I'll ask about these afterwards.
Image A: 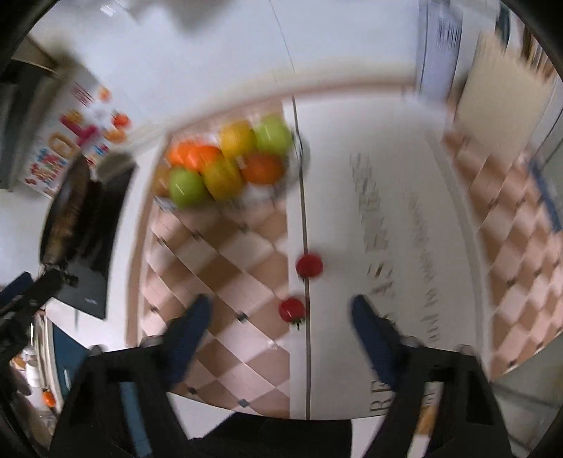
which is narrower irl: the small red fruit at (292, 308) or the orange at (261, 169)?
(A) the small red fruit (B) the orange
A
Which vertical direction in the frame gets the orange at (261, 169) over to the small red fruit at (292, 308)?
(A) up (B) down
B
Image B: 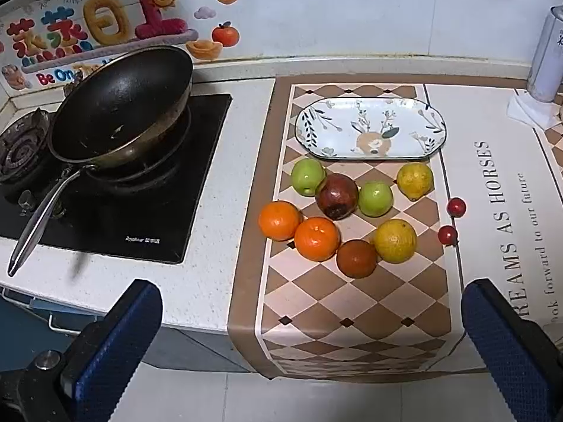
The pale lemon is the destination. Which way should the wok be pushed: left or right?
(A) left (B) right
B
